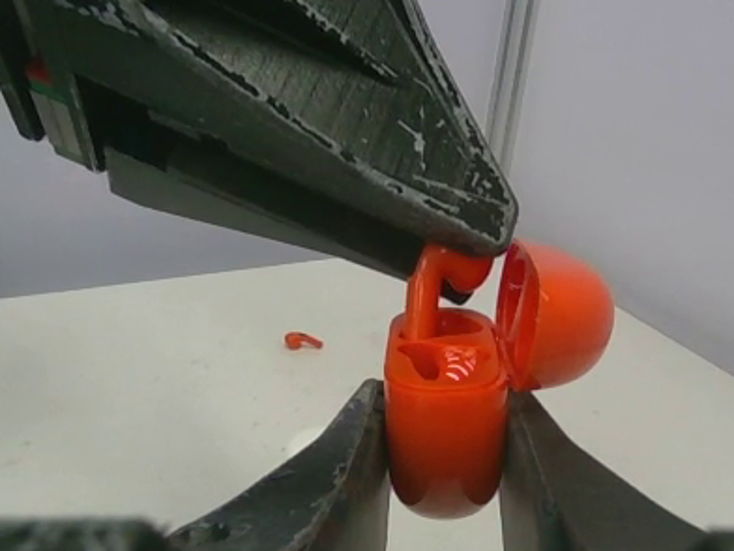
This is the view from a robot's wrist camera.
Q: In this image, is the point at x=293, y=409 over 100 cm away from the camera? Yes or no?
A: no
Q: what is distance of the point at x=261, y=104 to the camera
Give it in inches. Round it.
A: 5
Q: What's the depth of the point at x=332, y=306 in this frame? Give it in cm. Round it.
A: 72
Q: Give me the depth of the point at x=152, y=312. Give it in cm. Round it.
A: 68
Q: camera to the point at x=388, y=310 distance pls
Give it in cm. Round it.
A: 73
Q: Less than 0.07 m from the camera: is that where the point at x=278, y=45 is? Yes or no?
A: no
